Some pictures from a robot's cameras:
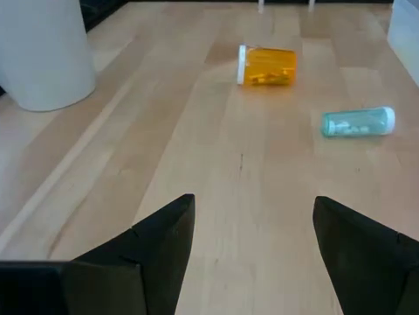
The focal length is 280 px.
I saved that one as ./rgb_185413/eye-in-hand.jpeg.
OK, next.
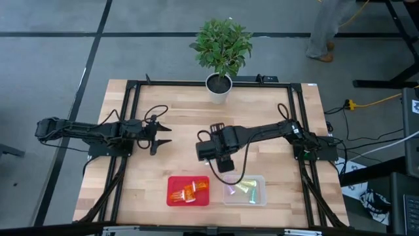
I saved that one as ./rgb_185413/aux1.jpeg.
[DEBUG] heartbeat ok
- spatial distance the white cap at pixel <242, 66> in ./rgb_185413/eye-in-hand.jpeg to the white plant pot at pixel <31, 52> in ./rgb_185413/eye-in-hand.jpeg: 8.7 inches
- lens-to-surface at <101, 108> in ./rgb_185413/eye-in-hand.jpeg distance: 13.4 inches
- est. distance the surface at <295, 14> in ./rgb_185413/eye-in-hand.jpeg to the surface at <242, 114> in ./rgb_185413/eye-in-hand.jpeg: 14.3 inches
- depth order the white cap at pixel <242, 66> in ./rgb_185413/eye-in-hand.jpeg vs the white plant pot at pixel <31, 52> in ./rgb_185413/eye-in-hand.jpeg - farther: the white cap
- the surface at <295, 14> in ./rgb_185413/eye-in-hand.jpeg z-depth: 21.7 inches
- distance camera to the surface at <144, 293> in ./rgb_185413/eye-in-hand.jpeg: 2.5 inches
